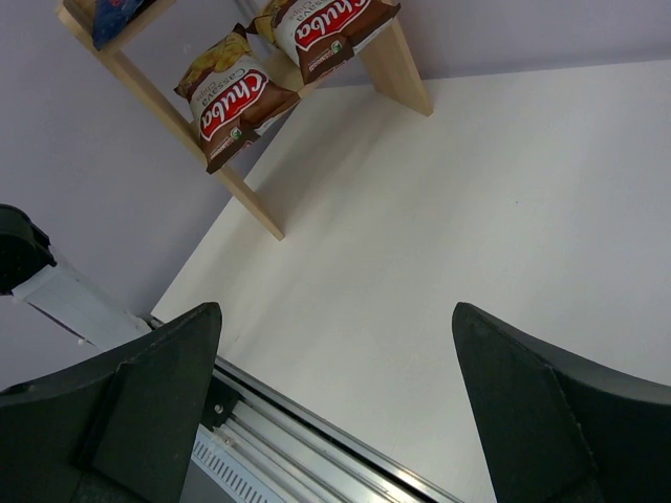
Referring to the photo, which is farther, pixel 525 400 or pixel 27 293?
pixel 27 293

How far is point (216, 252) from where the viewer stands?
90.6cm

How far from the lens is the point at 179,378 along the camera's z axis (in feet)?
0.362

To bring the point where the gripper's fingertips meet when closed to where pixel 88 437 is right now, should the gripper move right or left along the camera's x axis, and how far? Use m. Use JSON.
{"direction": "left", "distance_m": 0.042}

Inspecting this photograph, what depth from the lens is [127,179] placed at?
2.774 ft

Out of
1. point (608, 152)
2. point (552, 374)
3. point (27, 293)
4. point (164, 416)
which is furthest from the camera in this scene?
point (608, 152)

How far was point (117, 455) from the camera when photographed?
81mm

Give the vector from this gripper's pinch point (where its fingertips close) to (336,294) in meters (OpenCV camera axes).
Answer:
(-0.004, 0.045, 0.531)

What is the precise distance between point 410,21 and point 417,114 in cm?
17.8

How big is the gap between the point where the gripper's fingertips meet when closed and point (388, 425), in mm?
429

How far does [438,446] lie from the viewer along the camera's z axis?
0.482 m

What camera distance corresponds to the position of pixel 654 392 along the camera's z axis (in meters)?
0.067

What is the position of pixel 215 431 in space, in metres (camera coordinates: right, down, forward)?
(-0.196, 0.276, 0.643)

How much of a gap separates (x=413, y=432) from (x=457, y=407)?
0.063m

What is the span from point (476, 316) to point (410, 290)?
0.497 meters

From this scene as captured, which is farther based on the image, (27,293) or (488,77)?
(488,77)

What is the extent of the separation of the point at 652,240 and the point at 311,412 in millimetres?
494

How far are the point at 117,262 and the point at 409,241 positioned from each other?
617 mm

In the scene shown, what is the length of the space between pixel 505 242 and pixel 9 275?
23.95 inches

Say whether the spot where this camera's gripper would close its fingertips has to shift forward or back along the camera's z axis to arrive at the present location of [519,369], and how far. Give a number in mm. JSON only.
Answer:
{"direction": "back", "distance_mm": 55}

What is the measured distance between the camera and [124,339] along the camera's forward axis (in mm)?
565

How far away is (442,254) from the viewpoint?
0.624 metres

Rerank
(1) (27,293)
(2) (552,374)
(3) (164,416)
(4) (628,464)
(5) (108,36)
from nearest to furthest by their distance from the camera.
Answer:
(4) (628,464)
(2) (552,374)
(3) (164,416)
(1) (27,293)
(5) (108,36)

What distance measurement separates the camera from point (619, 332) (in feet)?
1.498

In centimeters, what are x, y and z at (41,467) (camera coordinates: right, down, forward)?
(-4.5, 3.2, 6.1)

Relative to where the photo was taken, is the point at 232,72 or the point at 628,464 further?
the point at 232,72

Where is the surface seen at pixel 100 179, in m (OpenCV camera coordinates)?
(-0.473, -0.151, 0.805)
